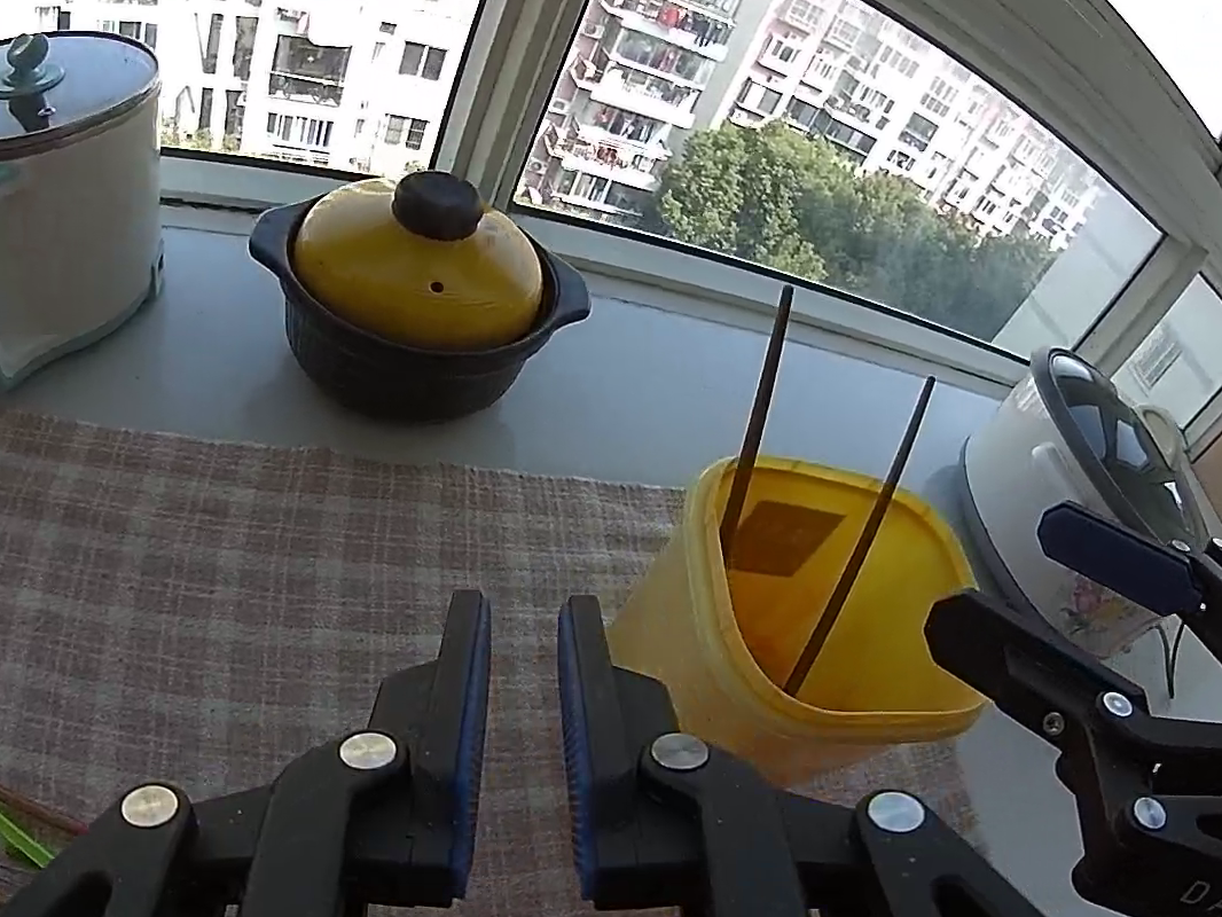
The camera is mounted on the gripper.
Where should a robot be, left or right of the yellow lid, to pull it away from the side edge of the picture it's nearest? -> Right.
To hold on to the yellow lid for as long as possible while panning, which way should the camera go, left or right? -> Left.
